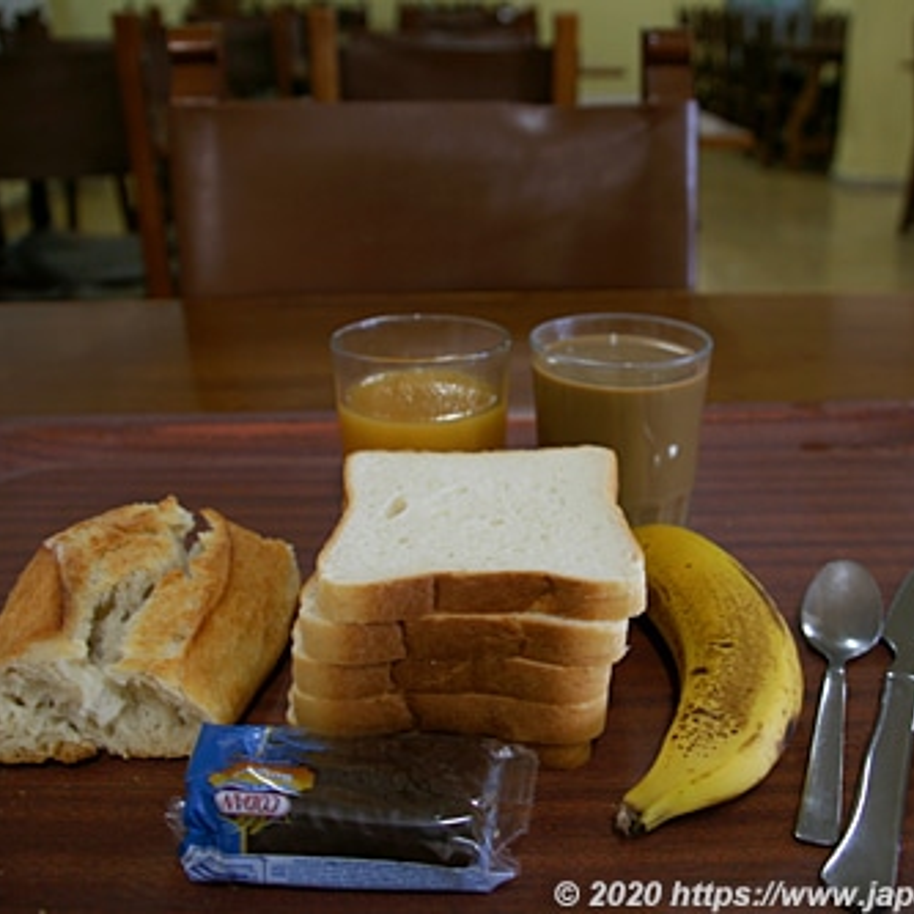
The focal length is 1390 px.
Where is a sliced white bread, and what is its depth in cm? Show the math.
Pixel: (462, 640)
Endpoints: (295, 638), (627, 640)
Size in the image = √((627 − 295)² + (640 − 638)²) = 332 px
Physical size ≈ 10.4 cm
Distance from the camera = focal length × physical size / size in the image = 1390 × 10.4 / 332 = 43.5 cm
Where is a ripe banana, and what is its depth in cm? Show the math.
Pixel: (715, 679)
Endpoints: (709, 805), (715, 544)
Size in the image = √((715 − 709)² + (805 − 544)²) = 261 px
Physical size ≈ 8.5 cm
Distance from the camera = focal length × physical size / size in the image = 1390 × 8.5 / 261 = 45.3 cm
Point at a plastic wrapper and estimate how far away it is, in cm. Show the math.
Pixel: (352, 811)
Endpoints: (174, 808), (531, 811)
Size in the image = √((531 − 174)² + (811 − 808)²) = 357 px
Physical size ≈ 10.1 cm
Distance from the camera = focal length × physical size / size in the image = 1390 × 10.1 / 357 = 39.3 cm
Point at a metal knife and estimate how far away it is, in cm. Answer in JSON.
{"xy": [890, 742], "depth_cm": 43.7}
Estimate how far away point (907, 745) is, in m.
0.436
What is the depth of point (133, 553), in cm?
49.1
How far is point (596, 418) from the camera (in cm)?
55.5
